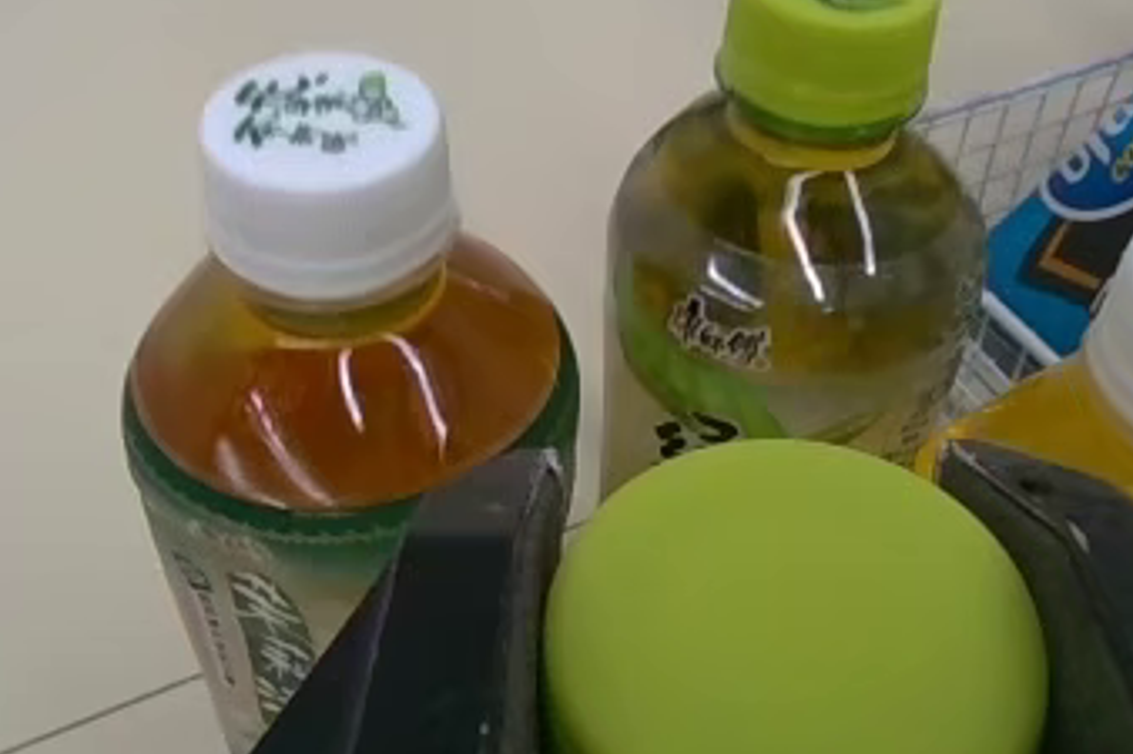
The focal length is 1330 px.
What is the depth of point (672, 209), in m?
0.20
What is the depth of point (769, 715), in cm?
7.4
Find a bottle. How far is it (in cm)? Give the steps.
Position in the image: (353, 350)
Endpoints: (129, 455), (548, 302)
Apparent size = sqrt((548 - 129)^2 + (455 - 302)^2) = 446 px
True size: about 6.0 cm
Distance from the camera = focal length * true size / apparent size = 1330 * 6.0 / 446 = 17.9 cm
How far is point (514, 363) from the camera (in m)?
0.18
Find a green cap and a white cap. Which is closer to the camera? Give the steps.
Green cap: at (792, 645), depth: about 7.8 cm
White cap: at (323, 142), depth: about 15.4 cm
Compare the depths: 7.8 < 15.4
Closer: green cap
